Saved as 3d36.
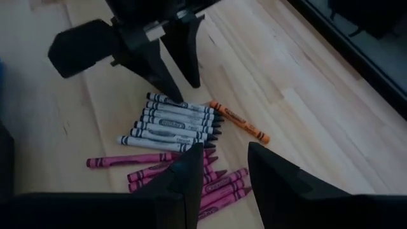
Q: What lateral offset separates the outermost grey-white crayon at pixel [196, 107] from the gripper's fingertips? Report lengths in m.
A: 0.022 m left
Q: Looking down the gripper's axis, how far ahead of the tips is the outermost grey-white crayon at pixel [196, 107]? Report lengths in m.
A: 0.135 m
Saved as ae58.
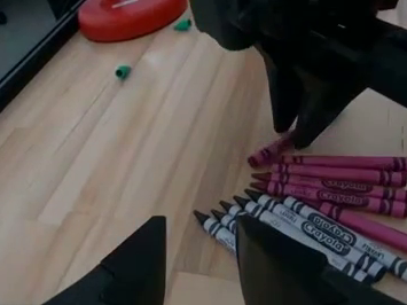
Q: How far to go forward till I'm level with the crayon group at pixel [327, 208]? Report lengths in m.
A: 0.101 m
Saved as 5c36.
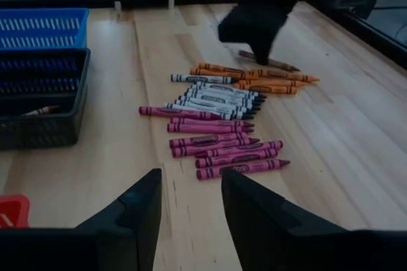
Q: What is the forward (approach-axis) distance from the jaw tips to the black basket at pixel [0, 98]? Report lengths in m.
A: 0.189 m
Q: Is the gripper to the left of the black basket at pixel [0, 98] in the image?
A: no
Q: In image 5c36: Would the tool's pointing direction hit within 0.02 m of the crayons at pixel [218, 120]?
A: no
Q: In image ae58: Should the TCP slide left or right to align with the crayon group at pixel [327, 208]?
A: right
